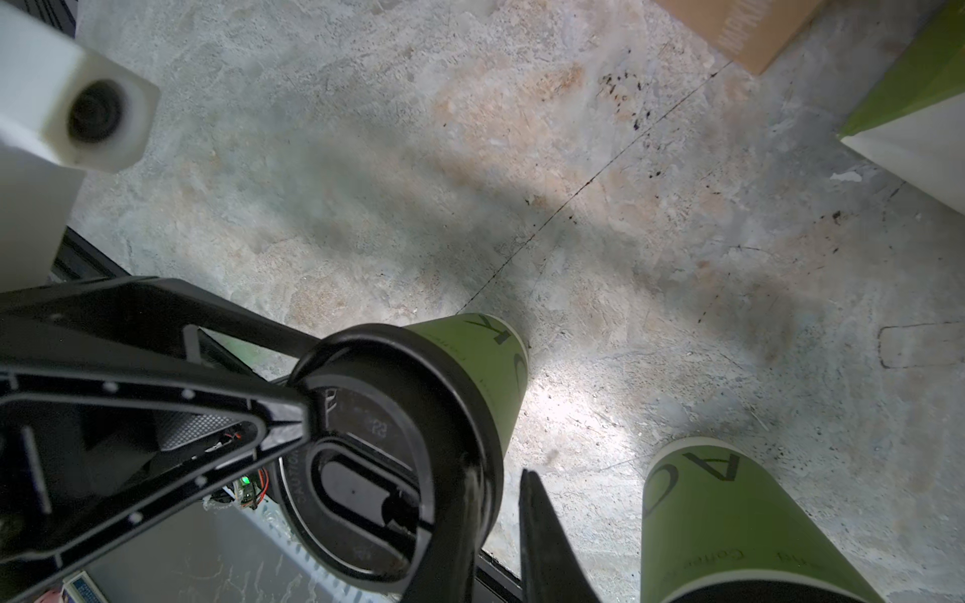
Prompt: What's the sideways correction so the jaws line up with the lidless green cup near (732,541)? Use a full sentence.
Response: Centering the tool tip on the lidless green cup near (732,541) calls for a sideways translation of 76 mm right.

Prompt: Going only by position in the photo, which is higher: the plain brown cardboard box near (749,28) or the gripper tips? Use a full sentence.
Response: In the photo, the plain brown cardboard box near (749,28) appears higher than the gripper tips.

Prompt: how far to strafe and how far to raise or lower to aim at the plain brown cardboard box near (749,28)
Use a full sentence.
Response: For the TCP to aim directly at the plain brown cardboard box near (749,28), the required in-plane correction is 104 mm right and 117 mm up.

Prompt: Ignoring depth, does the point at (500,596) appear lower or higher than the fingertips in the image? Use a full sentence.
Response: In the image, the point at (500,596) appears lower than the fingertips.

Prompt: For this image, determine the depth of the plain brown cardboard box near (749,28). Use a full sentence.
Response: The camera sees the plain brown cardboard box near (749,28) at a depth of 137 mm.

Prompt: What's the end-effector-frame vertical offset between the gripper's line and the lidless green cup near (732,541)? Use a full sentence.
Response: The gripper's vertical error to the lidless green cup near (732,541), expressed in its own frame, is 27 mm down.

